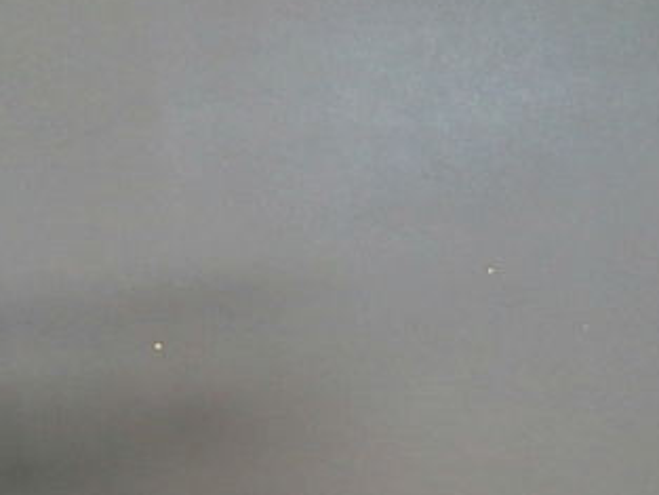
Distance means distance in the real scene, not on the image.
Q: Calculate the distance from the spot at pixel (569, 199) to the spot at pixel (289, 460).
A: Somewhere around 277 mm.
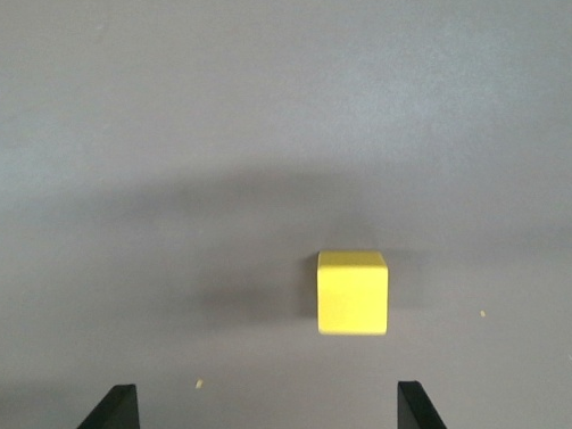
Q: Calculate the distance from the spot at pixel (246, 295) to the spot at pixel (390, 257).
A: Somewhere around 122 mm.
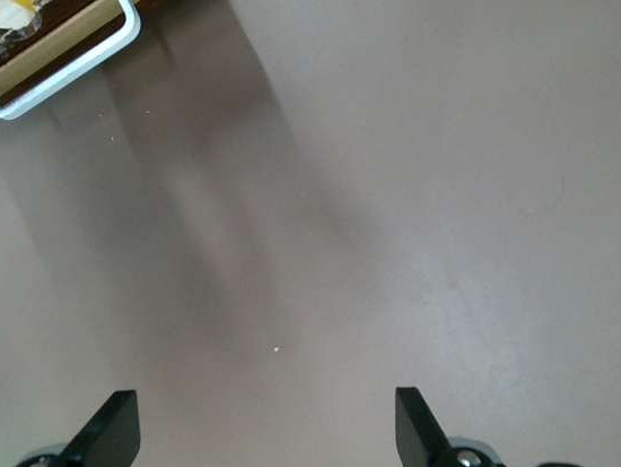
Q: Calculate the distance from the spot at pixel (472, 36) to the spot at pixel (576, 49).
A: Somewhere around 98 mm.
